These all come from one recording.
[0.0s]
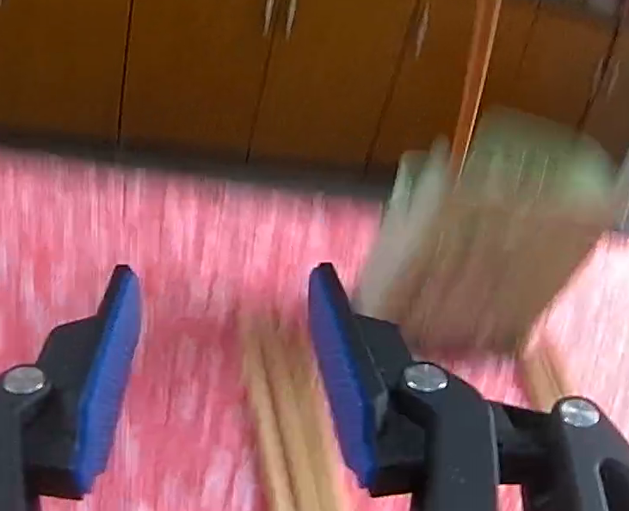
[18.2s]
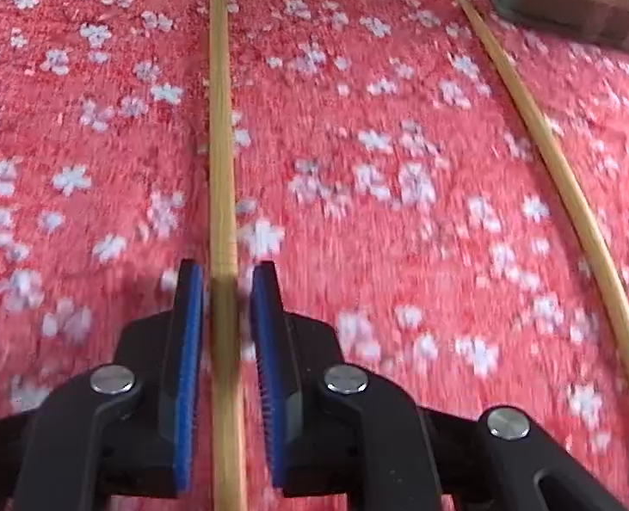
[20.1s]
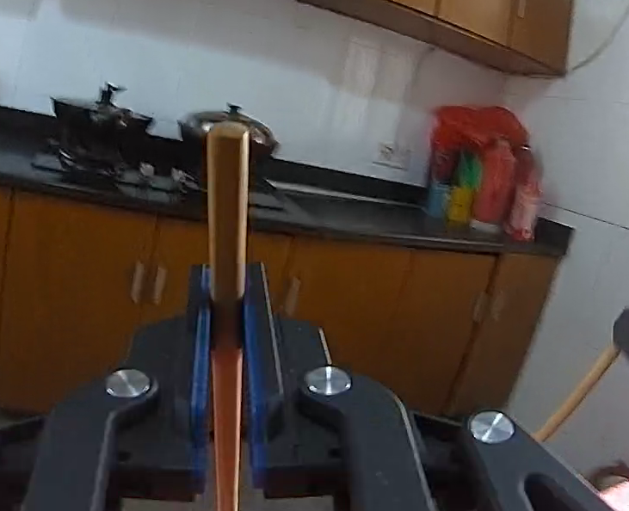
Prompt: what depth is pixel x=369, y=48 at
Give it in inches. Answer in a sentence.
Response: From the lens, pixel x=369, y=48 is about 76.8 inches away.

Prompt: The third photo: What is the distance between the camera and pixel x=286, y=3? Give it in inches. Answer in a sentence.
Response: Pixel x=286, y=3 appears at a camera distance of 69.6 inches.

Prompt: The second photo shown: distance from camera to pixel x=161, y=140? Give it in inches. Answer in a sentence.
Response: Looking through the camera, pixel x=161, y=140 is about 5.8 inches away.

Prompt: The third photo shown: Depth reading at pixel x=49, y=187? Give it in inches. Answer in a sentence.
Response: From where the picture was taken, pixel x=49, y=187 is about 44.8 inches away.

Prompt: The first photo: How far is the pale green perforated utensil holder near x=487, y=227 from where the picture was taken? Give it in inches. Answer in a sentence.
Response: The distance between the lens and the pale green perforated utensil holder near x=487, y=227 is 10.2 inches.

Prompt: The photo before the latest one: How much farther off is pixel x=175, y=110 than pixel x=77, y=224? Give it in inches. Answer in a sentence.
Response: Seen from the camera, pixel x=175, y=110 lies further off than pixel x=77, y=224 by about 1.0 inches.

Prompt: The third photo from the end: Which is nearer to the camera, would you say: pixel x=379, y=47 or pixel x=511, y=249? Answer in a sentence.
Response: Pixel x=379, y=47 and pixel x=511, y=249 differ in depth, and the closer of them is pixel x=511, y=249.

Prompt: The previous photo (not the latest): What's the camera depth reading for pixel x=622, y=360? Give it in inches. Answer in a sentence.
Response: The range from the camera to pixel x=622, y=360 is 5.6 inches.

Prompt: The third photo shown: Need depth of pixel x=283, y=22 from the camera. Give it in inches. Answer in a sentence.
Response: The estimated depth of pixel x=283, y=22 from the camera is 70.2 inches.

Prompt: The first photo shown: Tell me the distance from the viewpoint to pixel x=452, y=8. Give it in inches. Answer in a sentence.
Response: The camera depth at pixel x=452, y=8 is 51.7 inches.

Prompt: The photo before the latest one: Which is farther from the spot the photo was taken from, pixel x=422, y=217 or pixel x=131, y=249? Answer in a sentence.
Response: Of the two, pixel x=422, y=217 and pixel x=131, y=249, the farther is pixel x=422, y=217.

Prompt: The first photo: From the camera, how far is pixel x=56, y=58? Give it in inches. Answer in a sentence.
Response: Pixel x=56, y=58 is at a depth of 45.8 inches.

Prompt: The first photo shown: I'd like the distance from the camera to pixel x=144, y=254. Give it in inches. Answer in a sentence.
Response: Pixel x=144, y=254 sits 13.6 inches from the camera.

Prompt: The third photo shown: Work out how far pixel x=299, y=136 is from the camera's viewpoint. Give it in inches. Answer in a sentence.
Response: The depth of pixel x=299, y=136 is 76.4 inches.

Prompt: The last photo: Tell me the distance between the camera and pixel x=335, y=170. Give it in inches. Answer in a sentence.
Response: The distance between the lens and pixel x=335, y=170 is 80.0 inches.

